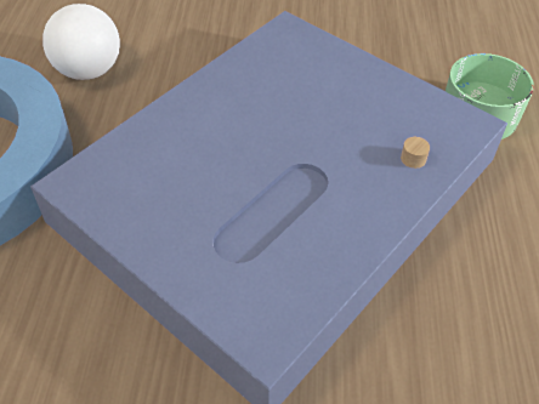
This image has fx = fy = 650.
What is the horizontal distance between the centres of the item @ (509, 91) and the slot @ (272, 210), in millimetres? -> 137
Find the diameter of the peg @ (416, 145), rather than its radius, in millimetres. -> 11
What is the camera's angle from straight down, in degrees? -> 38
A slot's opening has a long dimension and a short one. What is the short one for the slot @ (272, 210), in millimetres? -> 20
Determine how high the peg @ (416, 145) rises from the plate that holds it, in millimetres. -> 8
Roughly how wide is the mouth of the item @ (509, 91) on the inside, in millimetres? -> 38
